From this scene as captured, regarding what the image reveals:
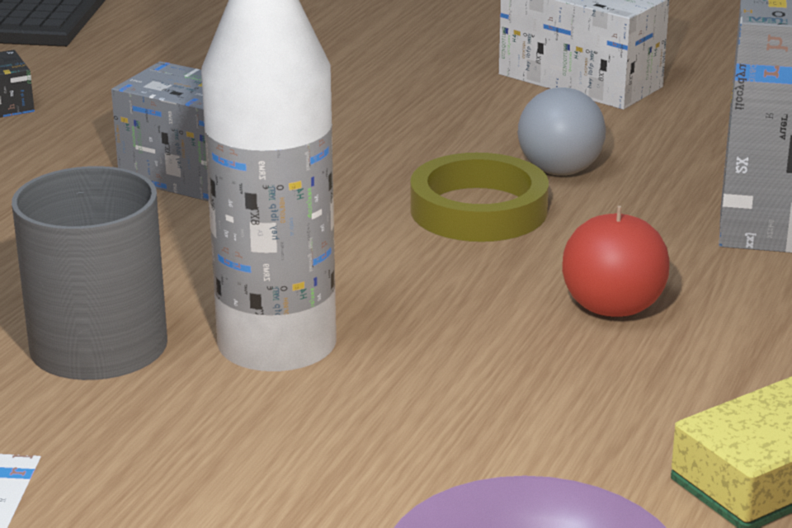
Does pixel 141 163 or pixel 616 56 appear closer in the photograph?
pixel 141 163

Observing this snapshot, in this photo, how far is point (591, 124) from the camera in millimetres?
1284

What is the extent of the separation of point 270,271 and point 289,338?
4.9 cm

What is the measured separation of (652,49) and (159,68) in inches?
16.33

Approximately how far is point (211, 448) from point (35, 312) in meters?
0.148

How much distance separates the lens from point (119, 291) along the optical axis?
3.407 feet

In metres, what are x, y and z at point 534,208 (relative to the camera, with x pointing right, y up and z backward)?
(0.098, 0.040, -1.229)

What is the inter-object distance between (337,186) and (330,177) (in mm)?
265

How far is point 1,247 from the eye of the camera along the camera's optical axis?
1.217 m

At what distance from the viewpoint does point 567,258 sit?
1113mm

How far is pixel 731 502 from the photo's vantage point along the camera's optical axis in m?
0.924

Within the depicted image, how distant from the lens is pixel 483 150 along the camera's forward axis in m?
1.361

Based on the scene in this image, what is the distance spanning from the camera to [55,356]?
105.8 cm

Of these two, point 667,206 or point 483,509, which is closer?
point 483,509

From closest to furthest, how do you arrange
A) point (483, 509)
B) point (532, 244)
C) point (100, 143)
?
1. point (483, 509)
2. point (532, 244)
3. point (100, 143)

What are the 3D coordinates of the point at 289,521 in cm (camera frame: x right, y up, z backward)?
(-5.8, -13.9, -93.3)

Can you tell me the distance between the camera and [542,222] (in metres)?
1.246
